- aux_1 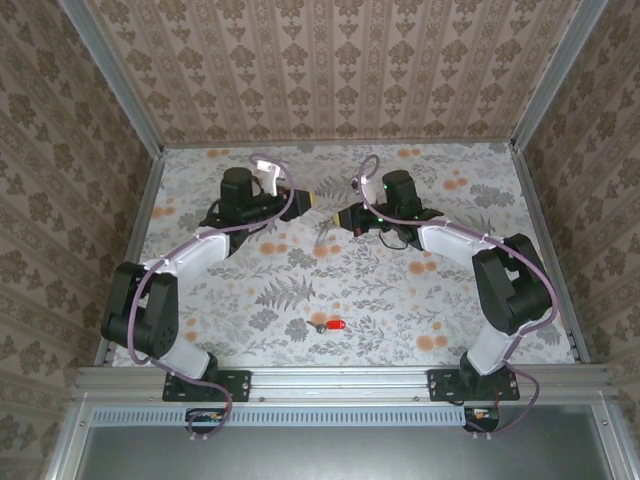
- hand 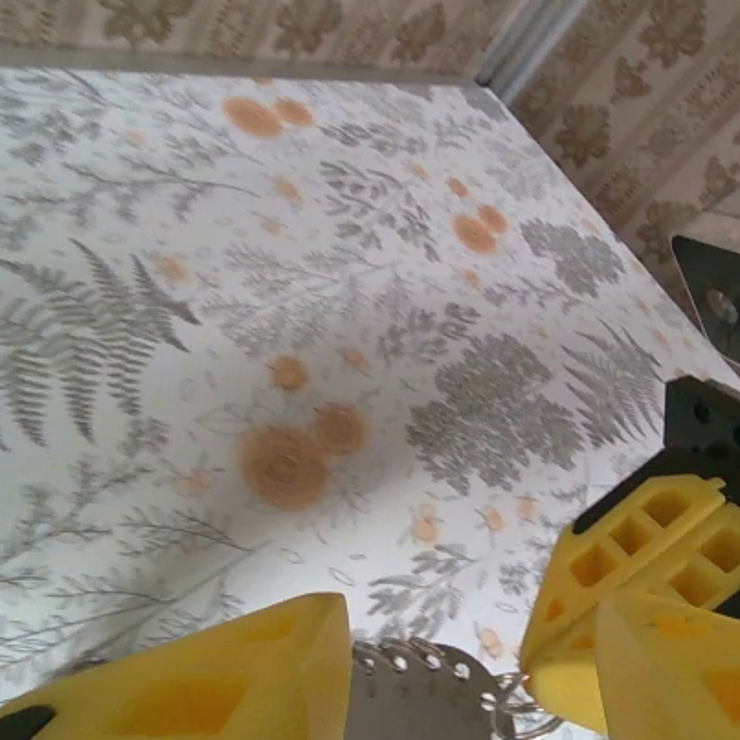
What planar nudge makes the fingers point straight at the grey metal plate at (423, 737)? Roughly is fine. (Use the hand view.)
left by 1 centimetre and down by 8 centimetres
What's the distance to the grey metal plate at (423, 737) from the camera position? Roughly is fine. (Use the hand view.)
16 centimetres
